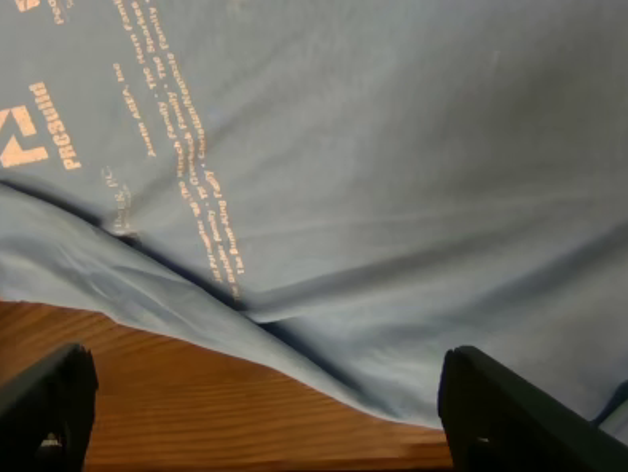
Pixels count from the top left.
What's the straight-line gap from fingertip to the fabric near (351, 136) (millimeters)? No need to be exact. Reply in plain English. The separation between the fingertips and the fabric near (351, 136) measures 175 millimetres.
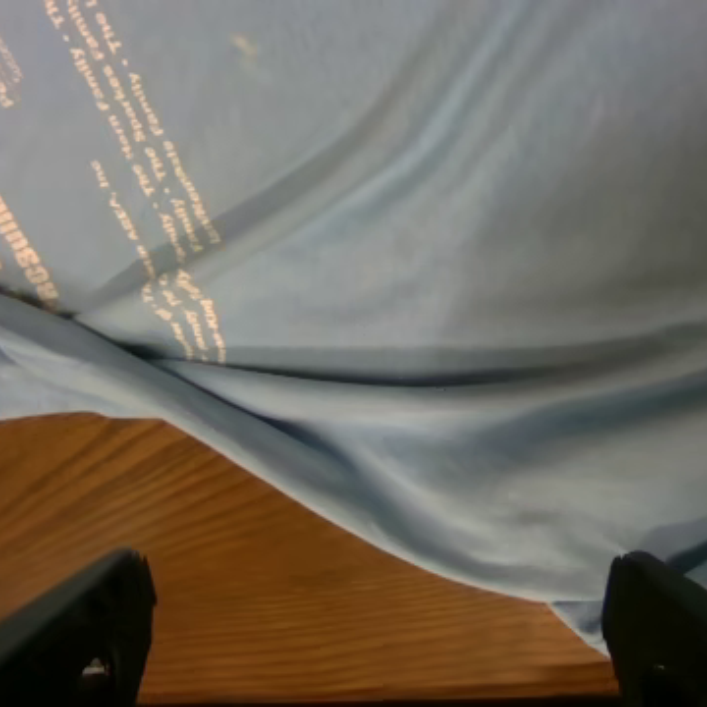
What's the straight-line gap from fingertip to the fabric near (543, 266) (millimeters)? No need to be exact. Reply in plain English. The separation between the fingertips and the fabric measures 135 millimetres.
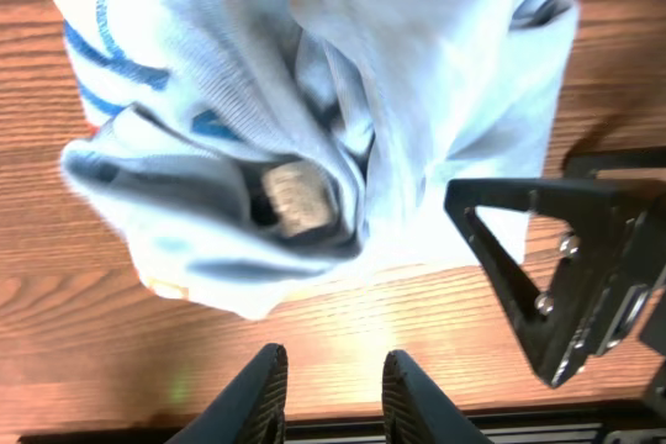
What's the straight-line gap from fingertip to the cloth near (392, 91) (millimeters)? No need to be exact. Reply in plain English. The separation between the fingertips and the cloth measures 115 millimetres.
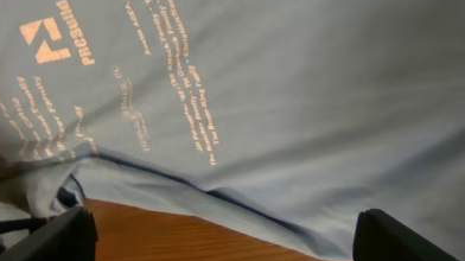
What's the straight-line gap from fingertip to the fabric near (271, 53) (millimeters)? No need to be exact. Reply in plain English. The separation between the fingertips and the fabric measures 178 millimetres.
